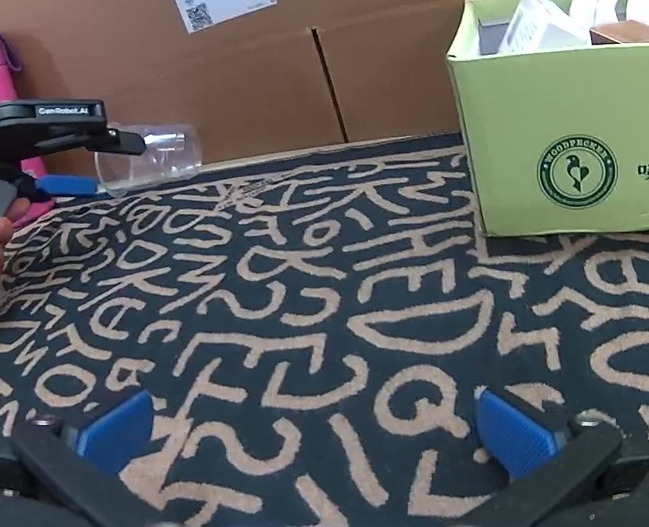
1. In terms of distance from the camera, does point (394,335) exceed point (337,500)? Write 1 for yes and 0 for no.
1
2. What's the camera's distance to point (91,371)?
Approx. 22 centimeters
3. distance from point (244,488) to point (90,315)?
Approx. 16 centimeters
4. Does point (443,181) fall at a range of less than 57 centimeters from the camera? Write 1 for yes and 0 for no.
1
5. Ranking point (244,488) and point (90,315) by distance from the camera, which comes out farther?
Point (90,315)
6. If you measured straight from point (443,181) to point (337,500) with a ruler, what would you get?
Approx. 20 centimeters
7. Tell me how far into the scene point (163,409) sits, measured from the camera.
Approx. 19 centimeters
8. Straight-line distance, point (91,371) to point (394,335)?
Approx. 14 centimeters
